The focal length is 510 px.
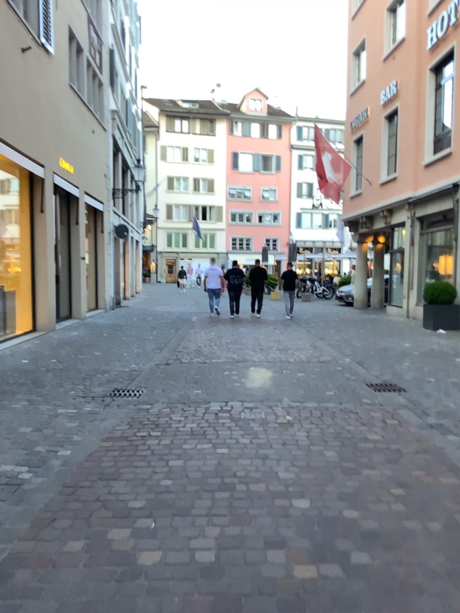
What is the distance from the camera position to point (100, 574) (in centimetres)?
209

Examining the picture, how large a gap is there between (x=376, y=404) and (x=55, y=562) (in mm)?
3225

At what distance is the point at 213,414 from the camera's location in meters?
4.36

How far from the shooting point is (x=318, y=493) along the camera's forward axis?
9.26ft

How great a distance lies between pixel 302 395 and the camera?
498cm

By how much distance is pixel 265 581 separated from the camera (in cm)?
201

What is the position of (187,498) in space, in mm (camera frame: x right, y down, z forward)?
(-232, 1090, 2781)

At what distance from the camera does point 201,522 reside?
250cm

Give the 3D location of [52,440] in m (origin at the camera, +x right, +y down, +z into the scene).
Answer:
(-1.32, 1.05, 3.78)

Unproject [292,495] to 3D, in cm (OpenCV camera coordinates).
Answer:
(35, 108, 279)

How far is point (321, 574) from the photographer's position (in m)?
2.06

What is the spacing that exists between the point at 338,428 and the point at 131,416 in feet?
5.65

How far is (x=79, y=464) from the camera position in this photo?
3.32 metres

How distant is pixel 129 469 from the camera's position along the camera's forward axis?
322 cm

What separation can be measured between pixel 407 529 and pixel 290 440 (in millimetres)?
1329
